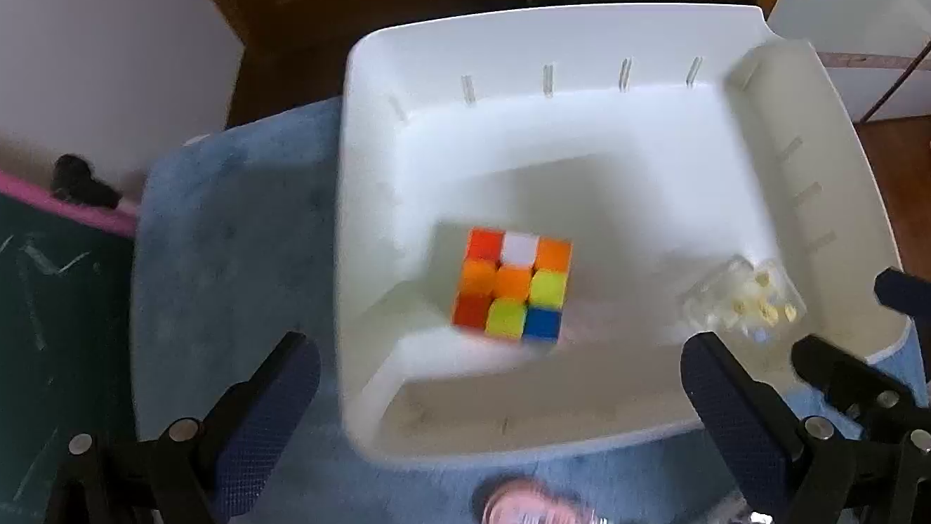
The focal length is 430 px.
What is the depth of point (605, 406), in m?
0.230
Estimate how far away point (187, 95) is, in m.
0.868
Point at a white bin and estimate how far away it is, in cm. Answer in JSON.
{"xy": [668, 137], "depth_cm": 29.4}
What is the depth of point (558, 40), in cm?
26.1
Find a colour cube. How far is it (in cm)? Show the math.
Pixel: (512, 277)
Opposite edges: (503, 338), (520, 233)
Size in pixels = √((520 - 503)² + (338 - 233)²) = 106 px
True size ≈ 5.3 cm
Distance from the camera = focal length × true size / size in pixels = 430 × 5.3 / 106 = 21.5 cm
